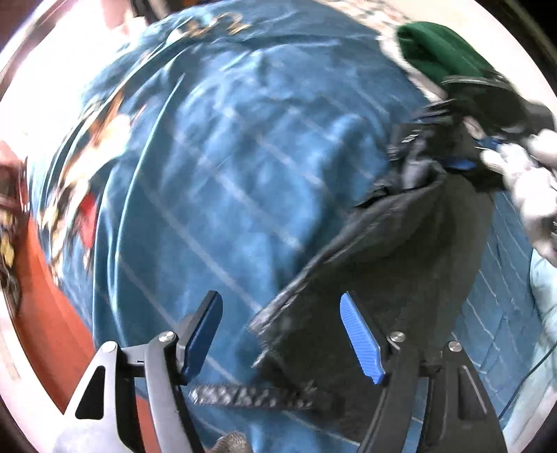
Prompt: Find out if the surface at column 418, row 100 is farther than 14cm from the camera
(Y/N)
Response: Y

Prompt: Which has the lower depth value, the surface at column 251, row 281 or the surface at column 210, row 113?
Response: the surface at column 251, row 281

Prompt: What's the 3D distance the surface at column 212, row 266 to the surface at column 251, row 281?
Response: 3.8cm

